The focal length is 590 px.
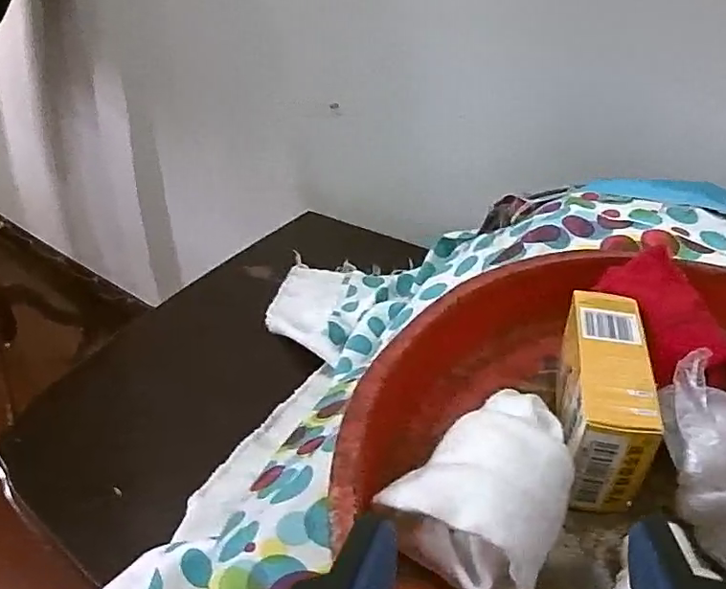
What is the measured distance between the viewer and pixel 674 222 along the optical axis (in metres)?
0.371

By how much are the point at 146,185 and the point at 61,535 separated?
2.519 feet

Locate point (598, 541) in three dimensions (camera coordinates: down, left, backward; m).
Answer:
(0.096, -0.089, -0.200)

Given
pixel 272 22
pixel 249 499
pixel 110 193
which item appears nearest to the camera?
pixel 249 499

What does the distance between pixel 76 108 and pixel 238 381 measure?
35.32 inches

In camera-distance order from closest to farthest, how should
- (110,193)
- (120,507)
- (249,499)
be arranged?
(249,499) < (120,507) < (110,193)

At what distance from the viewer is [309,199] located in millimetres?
772

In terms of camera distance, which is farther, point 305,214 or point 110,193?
point 110,193

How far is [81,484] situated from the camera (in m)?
0.413

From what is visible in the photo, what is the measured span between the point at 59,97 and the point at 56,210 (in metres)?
0.347

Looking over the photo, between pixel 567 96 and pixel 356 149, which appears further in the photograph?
pixel 356 149

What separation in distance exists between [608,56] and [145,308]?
1086 mm

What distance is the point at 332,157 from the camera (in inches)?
28.07

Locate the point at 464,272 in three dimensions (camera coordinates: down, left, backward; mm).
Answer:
(-17, -75, -433)

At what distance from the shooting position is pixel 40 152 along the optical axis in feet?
4.238

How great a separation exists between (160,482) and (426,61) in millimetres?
460

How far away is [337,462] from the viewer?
19.3 centimetres

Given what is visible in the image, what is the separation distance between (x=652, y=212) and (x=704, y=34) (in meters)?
0.174

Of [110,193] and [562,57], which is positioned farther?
[110,193]

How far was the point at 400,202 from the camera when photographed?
0.679 metres

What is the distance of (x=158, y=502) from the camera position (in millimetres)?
400

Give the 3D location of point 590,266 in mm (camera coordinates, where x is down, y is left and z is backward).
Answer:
(-17, -123, -305)

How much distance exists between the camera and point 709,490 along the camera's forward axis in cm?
17.5
